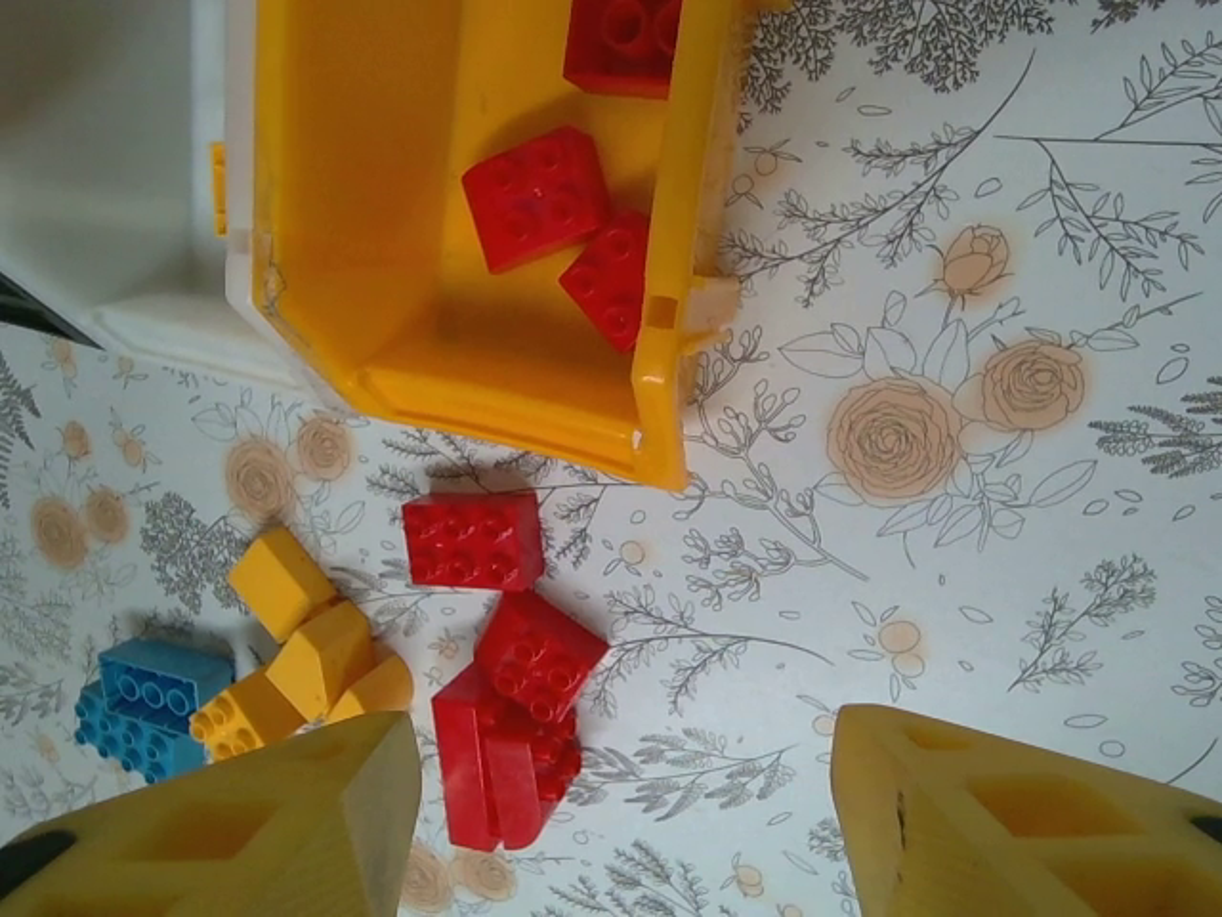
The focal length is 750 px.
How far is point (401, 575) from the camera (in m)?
0.31
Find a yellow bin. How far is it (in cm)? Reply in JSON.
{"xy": [384, 96], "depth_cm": 22.4}
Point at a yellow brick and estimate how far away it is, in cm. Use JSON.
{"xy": [388, 688], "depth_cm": 30.7}
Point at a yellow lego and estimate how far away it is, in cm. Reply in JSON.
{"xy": [277, 581], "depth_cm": 31.3}
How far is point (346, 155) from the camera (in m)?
0.22
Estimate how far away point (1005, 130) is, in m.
0.20
